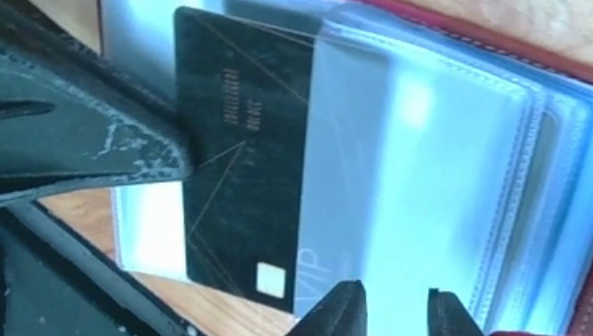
**Question:** Let me know the depth of the surface at (491, 247). I need it in cm.
**Answer:** 15.6 centimeters

**Question:** Depth-wise, the surface at (109, 309) or the surface at (536, 284): which comes first?
**Answer:** the surface at (536, 284)

**Question:** the depth at the surface at (408, 218), in cm?
**Answer:** 16.8 centimeters

**Question:** please estimate depth for the surface at (533, 183)
I need it in cm.
**Answer:** 14.4 centimeters

**Question:** What is the Euclidean distance between the surface at (533, 183) and the surface at (299, 82), in cm?
**Answer:** 6.1 centimeters

**Question:** Camera-to-surface at (401, 101) range, in cm?
**Answer:** 15.7 centimeters

**Question:** What is the depth value of the surface at (299, 82), in cm?
**Answer:** 16.9 centimeters

**Question:** Distance of the surface at (491, 247) relative to the surface at (109, 309), in cm?
**Answer:** 21.6 centimeters

